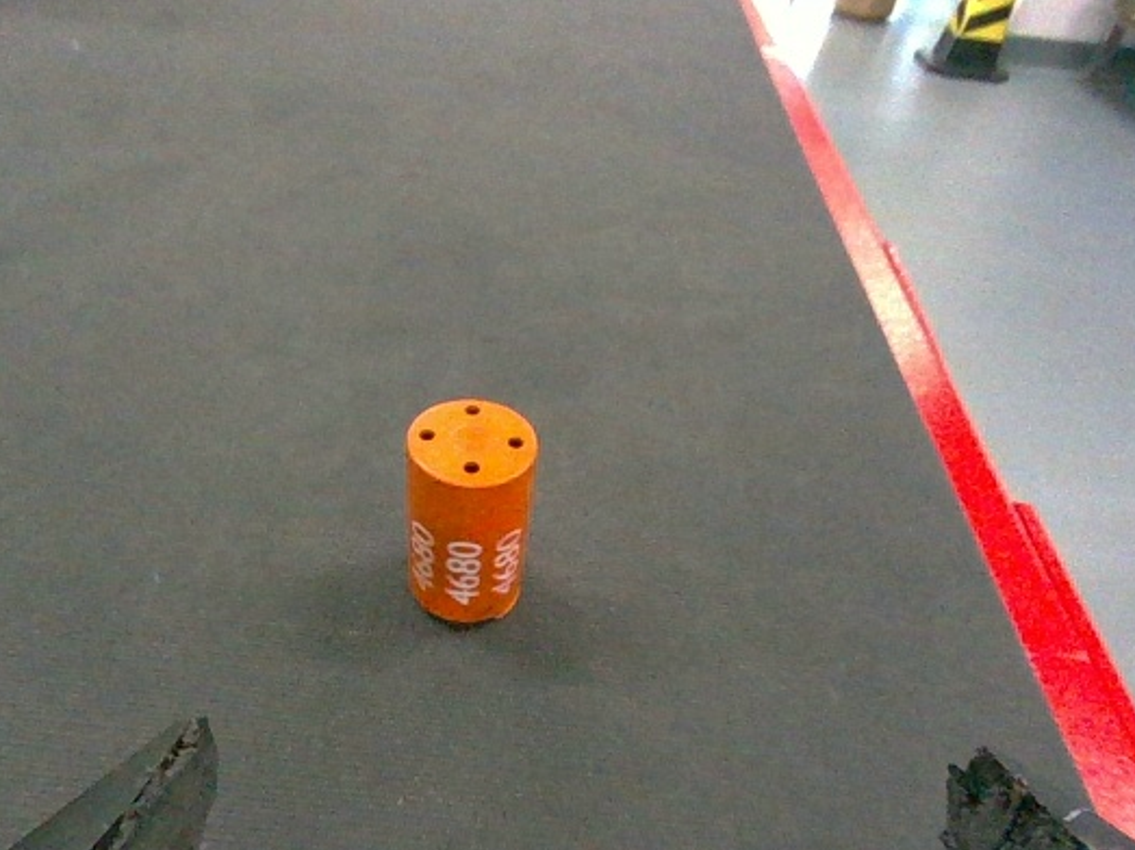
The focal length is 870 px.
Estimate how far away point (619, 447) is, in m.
0.431
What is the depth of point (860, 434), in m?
0.454
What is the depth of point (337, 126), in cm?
69.8
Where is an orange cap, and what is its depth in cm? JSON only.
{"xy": [472, 449], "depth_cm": 29.7}
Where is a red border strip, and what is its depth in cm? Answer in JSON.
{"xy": [1127, 777], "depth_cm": 31.2}
